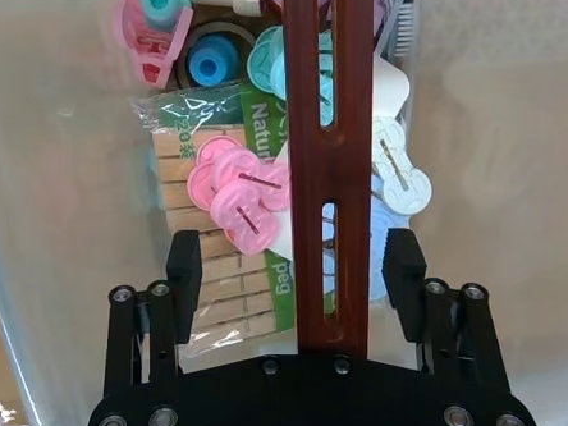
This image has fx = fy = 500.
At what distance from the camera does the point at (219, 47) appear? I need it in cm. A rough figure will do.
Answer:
About 24 centimetres.
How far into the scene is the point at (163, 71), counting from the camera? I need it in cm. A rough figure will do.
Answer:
About 25 centimetres.
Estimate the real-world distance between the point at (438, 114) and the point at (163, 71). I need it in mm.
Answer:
About 154 millimetres.
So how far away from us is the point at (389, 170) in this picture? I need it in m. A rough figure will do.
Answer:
About 0.25 metres.
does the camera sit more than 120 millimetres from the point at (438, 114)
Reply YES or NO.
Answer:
YES.
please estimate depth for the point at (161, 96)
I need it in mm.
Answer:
About 248 millimetres.
